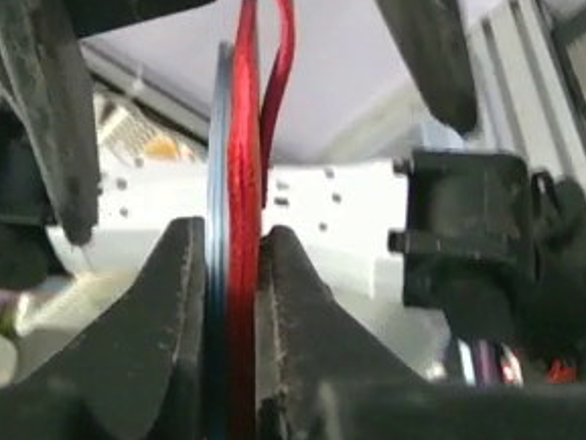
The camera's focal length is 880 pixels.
Q1. If you measured straight from the spot at pixel x=80, y=82 to the spot at pixel x=333, y=331 with a ruler, what would you get? In centimetres, please. Answer in JSON.
A1. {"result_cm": 9}

Q2. If you measured straight from the spot at pixel x=297, y=365 to the spot at pixel x=552, y=230 with a ruler, what would you get? In centimetres, please. Answer in JSON.
A2. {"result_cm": 52}

Q3. If you measured straight from the spot at pixel x=564, y=45 to the spot at pixel x=71, y=61 with a ruler, what would you get? In centimetres, please. Answer in JSON.
A3. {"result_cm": 59}

Q4. As seen in the photo, which lies farther from the camera: the spot at pixel x=80, y=82 or the spot at pixel x=333, y=331? Answer in JSON.
A4. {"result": "spot at pixel x=80, y=82"}

Q5. Work out whether the spot at pixel x=552, y=230 or the spot at pixel x=564, y=45 is the more distant one. Answer in JSON.
A5. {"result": "spot at pixel x=564, y=45"}

Q6. Is the spot at pixel x=297, y=365 nearer than 11 centimeters to the camera or not? Answer in JSON.
A6. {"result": true}

Q7. Depth of the spot at pixel x=71, y=61 from the viewer? In centimetres, please. Answer in JSON.
A7. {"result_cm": 17}

Q8. So how far away from us is the spot at pixel x=13, y=238 in this picture? In centimetres, please. Answer in JSON.
A8. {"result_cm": 49}

